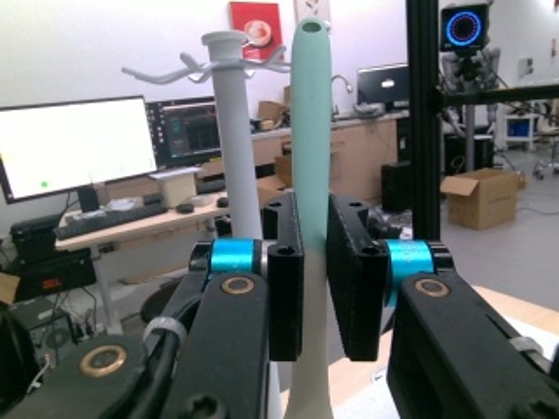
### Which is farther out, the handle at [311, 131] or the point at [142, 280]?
the point at [142, 280]

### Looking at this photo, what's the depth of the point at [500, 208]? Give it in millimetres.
2873 mm

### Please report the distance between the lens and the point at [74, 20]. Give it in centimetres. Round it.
256 cm

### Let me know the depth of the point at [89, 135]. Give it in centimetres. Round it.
161 cm

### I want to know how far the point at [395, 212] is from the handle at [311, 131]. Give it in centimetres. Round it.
346 cm

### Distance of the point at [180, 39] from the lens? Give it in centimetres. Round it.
294 cm

